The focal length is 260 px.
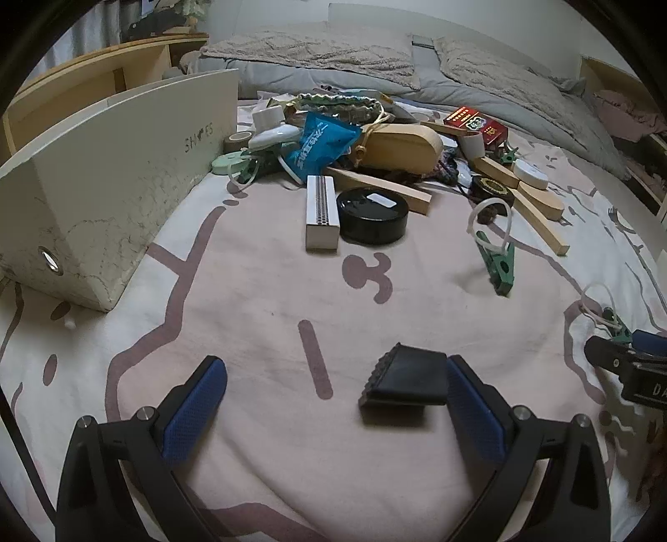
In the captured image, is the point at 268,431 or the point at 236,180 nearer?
the point at 268,431

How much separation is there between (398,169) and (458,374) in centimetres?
17.7

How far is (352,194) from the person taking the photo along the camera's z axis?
0.167 metres

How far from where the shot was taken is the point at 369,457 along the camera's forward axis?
8.0 cm

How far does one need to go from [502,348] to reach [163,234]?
23.6cm

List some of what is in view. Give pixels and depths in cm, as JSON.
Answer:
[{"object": "white shoe box", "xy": [125, 175], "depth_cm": 11.4}]

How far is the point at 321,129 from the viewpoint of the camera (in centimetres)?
18.4

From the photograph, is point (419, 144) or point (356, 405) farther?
point (419, 144)

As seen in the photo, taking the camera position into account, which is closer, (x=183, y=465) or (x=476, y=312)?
(x=183, y=465)

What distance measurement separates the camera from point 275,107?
18.7 cm

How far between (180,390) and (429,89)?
2.881 feet

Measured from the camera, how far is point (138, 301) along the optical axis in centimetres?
12.5

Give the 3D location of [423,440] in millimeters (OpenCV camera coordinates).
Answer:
(37, 61, 83)

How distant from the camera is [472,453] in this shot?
0.077 meters

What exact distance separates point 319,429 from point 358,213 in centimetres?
11.9

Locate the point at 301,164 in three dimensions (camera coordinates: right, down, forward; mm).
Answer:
(-25, -101, 197)

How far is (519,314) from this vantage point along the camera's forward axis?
120 mm

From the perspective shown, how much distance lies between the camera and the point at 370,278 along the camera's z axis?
13.8 centimetres
